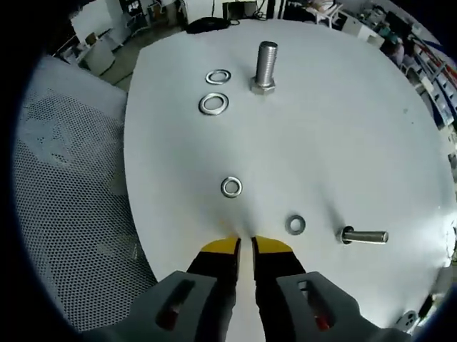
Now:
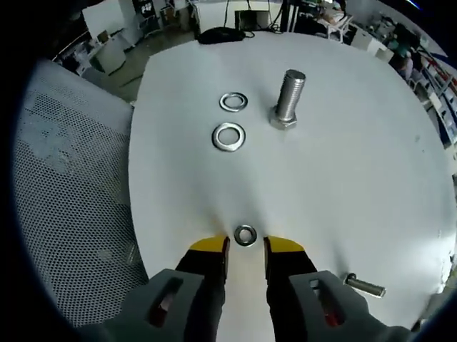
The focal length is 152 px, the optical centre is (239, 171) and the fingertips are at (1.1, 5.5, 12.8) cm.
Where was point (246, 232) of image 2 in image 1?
[231, 184]
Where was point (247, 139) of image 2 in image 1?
[230, 104]
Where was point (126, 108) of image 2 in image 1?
[121, 93]
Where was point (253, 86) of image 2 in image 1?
[237, 63]
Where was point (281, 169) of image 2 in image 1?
[263, 127]
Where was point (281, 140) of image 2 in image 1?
[262, 103]
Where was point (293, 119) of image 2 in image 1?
[271, 84]
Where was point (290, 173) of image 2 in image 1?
[271, 129]
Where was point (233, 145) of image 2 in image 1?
[218, 109]
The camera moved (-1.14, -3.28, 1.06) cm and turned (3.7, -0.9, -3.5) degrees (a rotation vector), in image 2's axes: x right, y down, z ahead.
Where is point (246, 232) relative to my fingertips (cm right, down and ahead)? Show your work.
Match in image 1: (231, 184)
Lens distortion: too large to triangulate
Depth by eye ≈ 12.4 cm
Right of the camera ≈ 0.5 cm
Down from the camera ≈ 5.4 cm
From the fingertips = (right, down, depth) − fingertips = (0.5, 5.4, 12.4) − (1.1, 5.5, 12.8) = (-0.6, -0.1, -0.4) cm
Between the fingers? yes
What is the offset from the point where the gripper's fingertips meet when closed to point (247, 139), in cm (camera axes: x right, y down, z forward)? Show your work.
Match in image 1: (230, 104)
Lens distortion: too large to triangulate
Depth by eye ≈ 15.6 cm
Right of the camera = (x − centre x) × depth / focal length = (247 − 239) × 15.6 / 152 = 0.8 cm
Down from the camera = (y − centre y) × depth / focal length = (139 − 171) × 15.6 / 152 = -3.3 cm
From the fingertips = (right, down, depth) − fingertips = (0.8, -3.3, 15.6) − (1.1, 5.5, 12.8) = (-0.3, -8.8, 2.8) cm
Between the fingers? no
